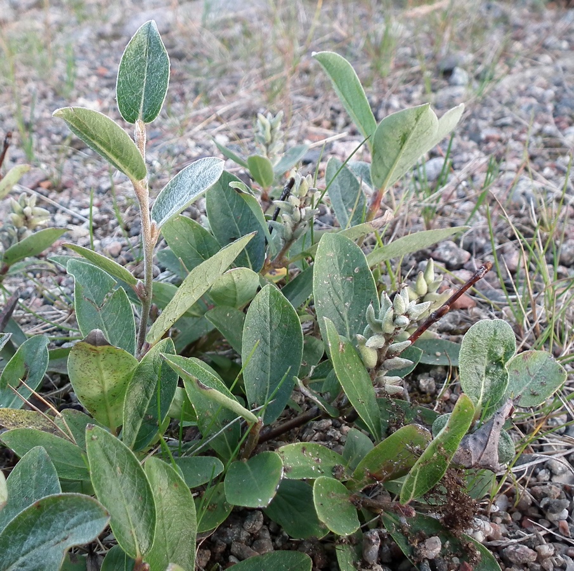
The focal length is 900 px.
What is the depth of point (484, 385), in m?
0.257
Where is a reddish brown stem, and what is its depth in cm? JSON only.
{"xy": [451, 301], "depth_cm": 25.7}
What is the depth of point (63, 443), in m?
0.248
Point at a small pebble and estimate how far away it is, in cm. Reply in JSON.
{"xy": [519, 554], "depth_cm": 26.0}
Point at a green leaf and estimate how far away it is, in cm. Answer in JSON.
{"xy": [270, 351], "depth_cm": 26.5}
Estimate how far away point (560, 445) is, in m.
0.292
